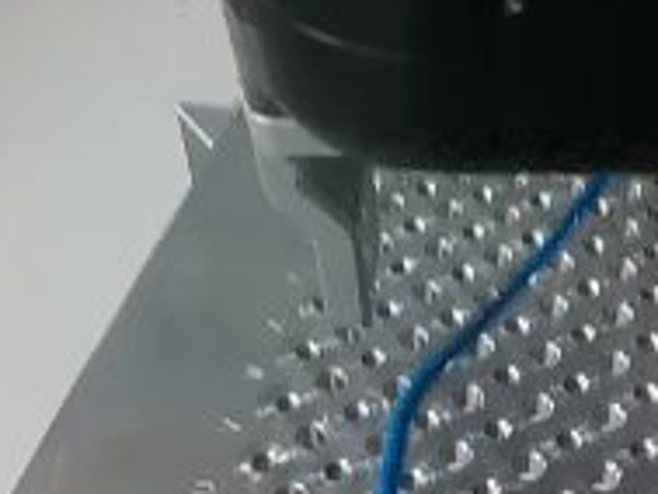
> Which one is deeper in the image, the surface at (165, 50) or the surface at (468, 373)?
surface at (165, 50)
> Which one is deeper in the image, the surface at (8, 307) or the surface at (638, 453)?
surface at (8, 307)
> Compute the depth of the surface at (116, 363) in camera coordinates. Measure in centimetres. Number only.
32.4
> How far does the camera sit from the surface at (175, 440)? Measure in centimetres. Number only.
30.1
